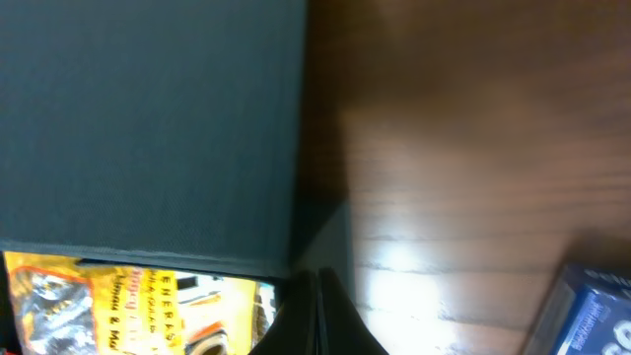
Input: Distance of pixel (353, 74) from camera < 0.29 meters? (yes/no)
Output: Yes.
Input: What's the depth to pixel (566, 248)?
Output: 0.133 meters.
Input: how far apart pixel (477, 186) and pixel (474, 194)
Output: 0.004 meters.
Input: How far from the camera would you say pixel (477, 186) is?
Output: 0.139 meters.
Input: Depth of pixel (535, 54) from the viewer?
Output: 0.123 meters.
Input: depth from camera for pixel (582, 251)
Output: 0.132 meters.
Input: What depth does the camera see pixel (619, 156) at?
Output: 0.121 meters.
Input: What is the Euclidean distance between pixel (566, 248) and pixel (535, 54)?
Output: 0.081 meters.
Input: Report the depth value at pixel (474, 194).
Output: 0.140 meters.
